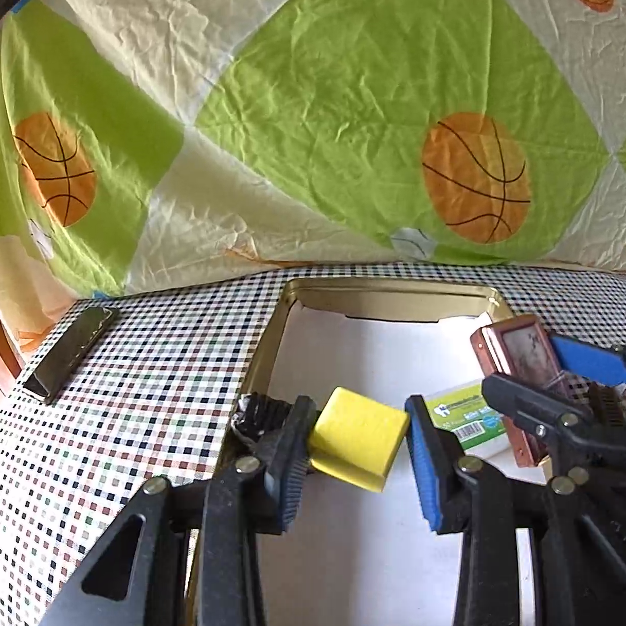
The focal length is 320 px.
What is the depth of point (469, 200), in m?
0.325
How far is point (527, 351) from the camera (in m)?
0.141
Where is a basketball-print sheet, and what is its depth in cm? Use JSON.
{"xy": [155, 132], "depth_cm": 23.7}
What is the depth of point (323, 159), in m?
0.285
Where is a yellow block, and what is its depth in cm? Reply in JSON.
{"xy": [357, 434], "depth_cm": 10.0}
